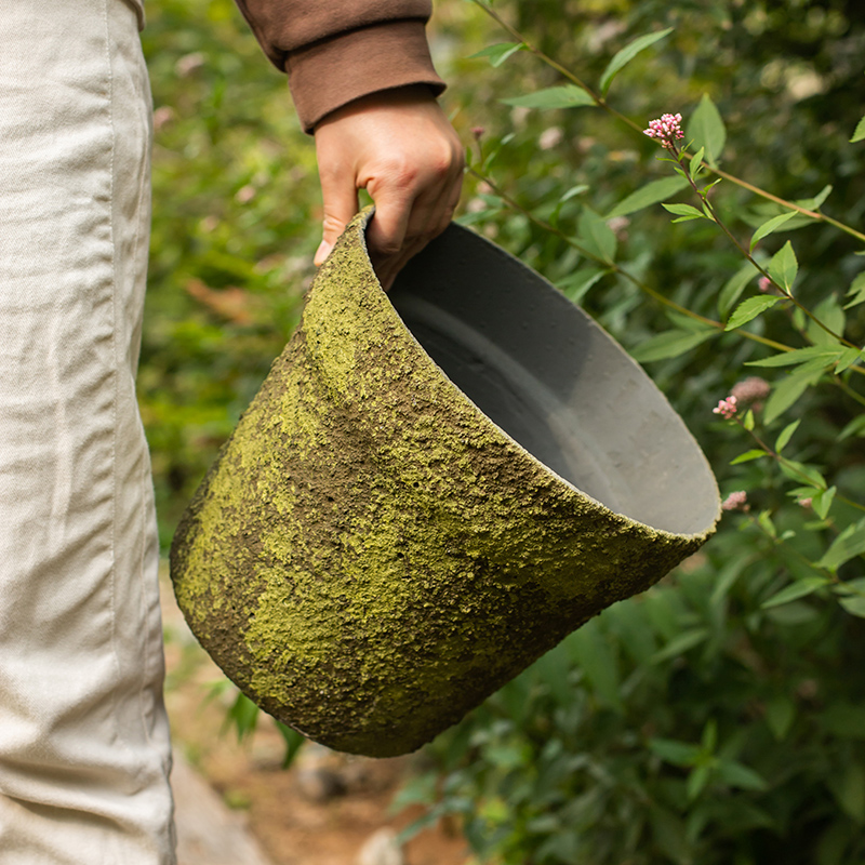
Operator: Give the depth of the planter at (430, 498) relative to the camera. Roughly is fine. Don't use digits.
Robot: twenty-eight inches
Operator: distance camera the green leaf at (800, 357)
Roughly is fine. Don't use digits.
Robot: thirty inches
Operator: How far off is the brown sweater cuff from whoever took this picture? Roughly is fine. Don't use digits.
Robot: thirty-one inches
